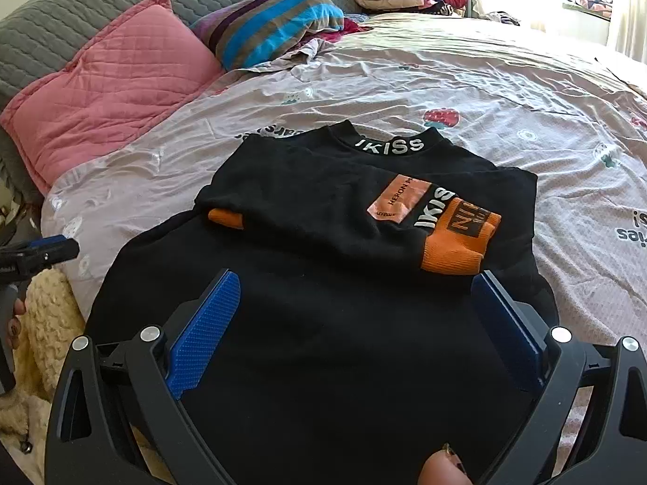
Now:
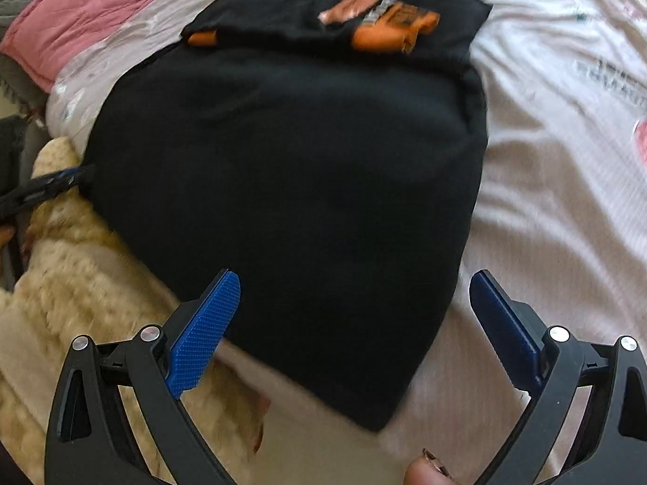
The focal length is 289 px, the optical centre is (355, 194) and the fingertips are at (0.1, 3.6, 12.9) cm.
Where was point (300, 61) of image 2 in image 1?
[359, 288]
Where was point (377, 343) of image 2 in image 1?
out of view
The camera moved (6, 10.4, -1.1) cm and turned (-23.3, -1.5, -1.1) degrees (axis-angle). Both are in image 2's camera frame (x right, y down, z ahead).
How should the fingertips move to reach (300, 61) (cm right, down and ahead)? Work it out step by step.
Match in image 1: (359, 288)
Lens distortion: too large to triangulate
Depth by eye ≈ 24.4 cm
Right of the camera ≈ -5.2 cm
Down from the camera ≈ -12.3 cm
From the fingertips = (right, down, depth) - fingertips = (-5.2, -12.3, 24.4) - (0.1, 3.6, 12.9) = (-5.3, -15.9, 11.5) cm
Would the fingertips close on that exact spot? no
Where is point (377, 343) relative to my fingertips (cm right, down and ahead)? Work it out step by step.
Match in image 1: out of view, so can't triangulate
Depth by eye ≈ 13.5 cm
Right of the camera ≈ 1.1 cm
Down from the camera ≈ 7.7 cm
From the fingertips = (right, down, depth) - fingertips = (1.1, 7.7, 13.5) - (0.1, 3.6, 12.9) = (1.0, 4.1, 0.6) cm
Would the fingertips close on that exact spot? no
